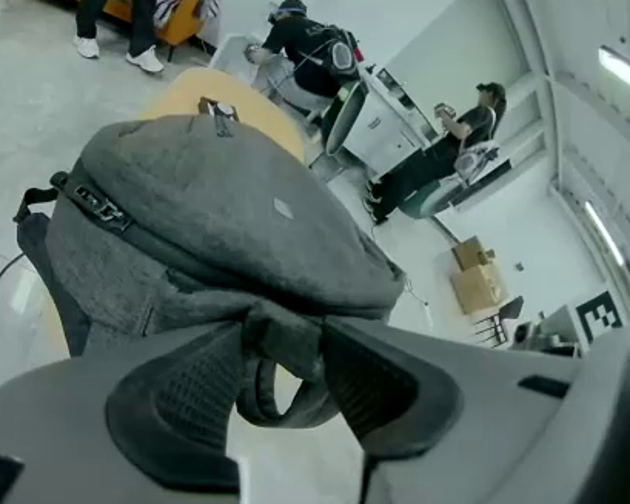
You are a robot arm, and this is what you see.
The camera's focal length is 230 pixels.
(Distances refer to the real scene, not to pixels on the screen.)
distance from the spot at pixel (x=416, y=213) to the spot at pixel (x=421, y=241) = 0.4m
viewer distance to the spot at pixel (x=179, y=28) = 0.9m
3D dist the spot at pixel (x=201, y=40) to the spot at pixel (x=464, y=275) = 4.0m
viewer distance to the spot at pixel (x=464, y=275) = 3.1m
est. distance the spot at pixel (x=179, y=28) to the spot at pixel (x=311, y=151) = 1.3m
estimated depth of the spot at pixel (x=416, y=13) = 1.3m
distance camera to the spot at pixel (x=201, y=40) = 1.3m
